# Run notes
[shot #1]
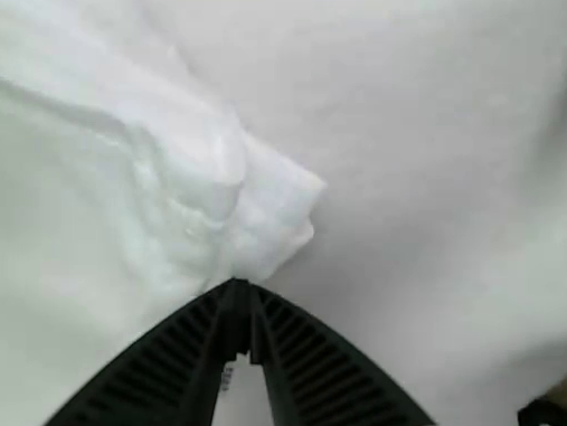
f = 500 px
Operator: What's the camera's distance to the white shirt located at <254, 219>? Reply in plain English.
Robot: Somewhere near 138 mm.
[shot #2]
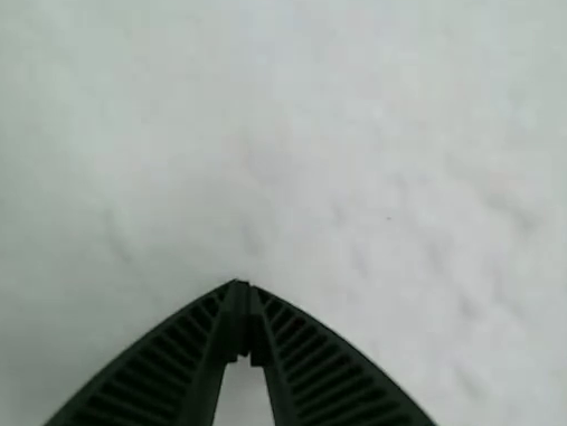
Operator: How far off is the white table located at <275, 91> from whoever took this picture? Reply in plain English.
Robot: The depth is 115 mm.
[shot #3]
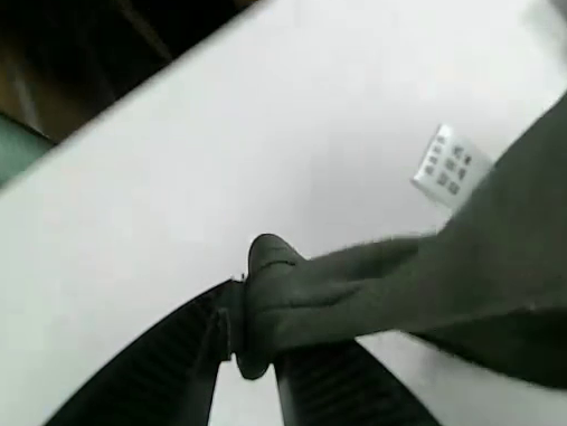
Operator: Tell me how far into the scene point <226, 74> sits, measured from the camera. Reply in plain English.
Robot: 461 mm or so.
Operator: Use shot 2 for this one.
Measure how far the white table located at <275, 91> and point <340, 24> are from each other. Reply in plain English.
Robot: Looks like 20 mm.
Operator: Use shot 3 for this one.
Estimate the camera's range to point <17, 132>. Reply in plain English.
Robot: About 1226 mm from the camera.
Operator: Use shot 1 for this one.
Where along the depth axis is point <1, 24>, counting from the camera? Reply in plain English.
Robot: About 122 mm.
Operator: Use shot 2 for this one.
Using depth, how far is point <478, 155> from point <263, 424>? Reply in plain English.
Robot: About 83 mm.
